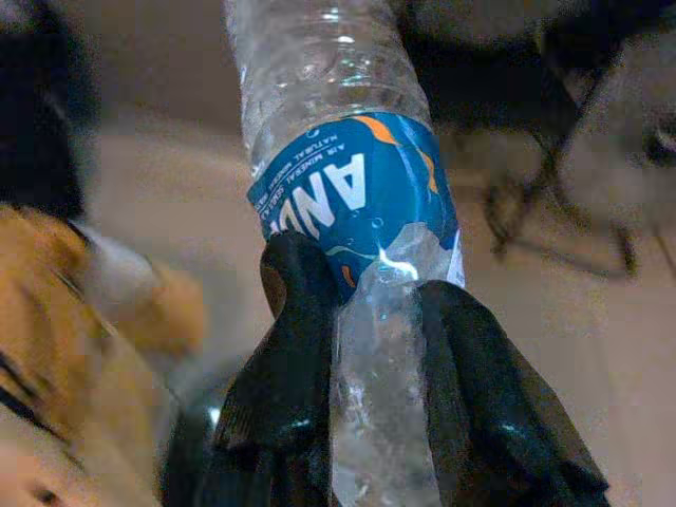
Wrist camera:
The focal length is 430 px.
- Compared with the spot at (69, 378), is the spot at (354, 101) closer to the camera?
[A] No
[B] Yes
- B
- Compared with the spot at (302, 401), is the spot at (585, 168) closer to the camera?
[A] Yes
[B] No
- B
- Compared with the spot at (637, 157), is the spot at (325, 21) closer to the camera?
[A] No
[B] Yes
- B
- What distance separates the spot at (468, 421) from the camera?
[A] 103 millimeters
[B] 62 millimeters
- B
- How long would a straight line from the spot at (69, 378) to the spot at (585, 168) be?
[A] 129 millimeters
[B] 494 millimeters
[C] 968 millimeters
[D] 252 millimeters
- C
- What distance is there between the spot at (637, 157) and the spot at (468, 421)?
[A] 220 millimeters
[B] 602 millimeters
[C] 364 millimeters
[D] 996 millimeters
- D
- how far away is the spot at (325, 21) from the spot at (354, 101)
[A] 35 millimeters
[B] 76 millimeters
- A
